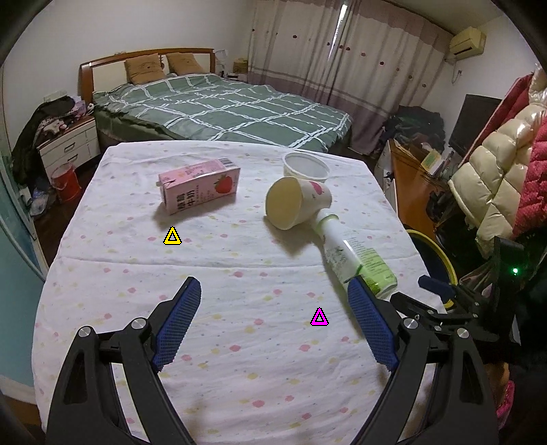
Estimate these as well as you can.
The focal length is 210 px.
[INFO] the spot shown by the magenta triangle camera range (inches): 8.6
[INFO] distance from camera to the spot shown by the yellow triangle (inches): 10.0
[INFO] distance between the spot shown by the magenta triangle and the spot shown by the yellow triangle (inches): 8.1
